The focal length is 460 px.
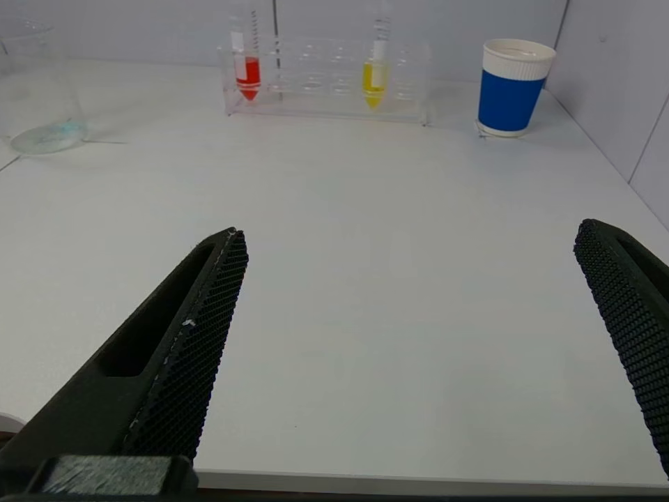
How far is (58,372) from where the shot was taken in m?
0.257

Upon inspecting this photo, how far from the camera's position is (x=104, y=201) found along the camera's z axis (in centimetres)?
39.4

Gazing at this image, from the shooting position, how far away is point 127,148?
1.548 ft

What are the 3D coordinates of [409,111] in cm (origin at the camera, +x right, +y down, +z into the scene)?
(9.1, -16.7, 54.2)

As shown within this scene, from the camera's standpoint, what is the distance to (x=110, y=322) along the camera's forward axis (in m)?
0.287

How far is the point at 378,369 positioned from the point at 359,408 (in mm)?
27

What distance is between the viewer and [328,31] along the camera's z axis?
0.645 metres

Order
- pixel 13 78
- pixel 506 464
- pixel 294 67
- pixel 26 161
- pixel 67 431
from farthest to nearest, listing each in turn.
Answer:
pixel 294 67, pixel 26 161, pixel 13 78, pixel 506 464, pixel 67 431

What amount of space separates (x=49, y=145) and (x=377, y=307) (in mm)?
371

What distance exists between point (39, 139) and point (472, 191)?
41.1cm

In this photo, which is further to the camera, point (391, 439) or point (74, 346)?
point (74, 346)

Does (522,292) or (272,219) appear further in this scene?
(272,219)

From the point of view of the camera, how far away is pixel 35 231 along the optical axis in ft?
1.182

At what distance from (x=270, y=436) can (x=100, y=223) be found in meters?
0.237

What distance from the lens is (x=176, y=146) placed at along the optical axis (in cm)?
47.9

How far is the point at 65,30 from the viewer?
68.1cm

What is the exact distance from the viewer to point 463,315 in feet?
0.943

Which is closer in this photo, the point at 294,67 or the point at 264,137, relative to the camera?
the point at 264,137

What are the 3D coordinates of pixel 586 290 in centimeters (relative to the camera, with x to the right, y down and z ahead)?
(17.8, 2.8, 30.5)

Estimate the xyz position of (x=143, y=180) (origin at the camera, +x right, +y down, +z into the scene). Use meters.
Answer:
(-0.169, -0.063, 0.422)

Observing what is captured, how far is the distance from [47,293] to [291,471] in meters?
0.205

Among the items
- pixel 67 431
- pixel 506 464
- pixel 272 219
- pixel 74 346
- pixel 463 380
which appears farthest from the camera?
pixel 272 219

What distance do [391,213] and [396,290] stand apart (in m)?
0.096
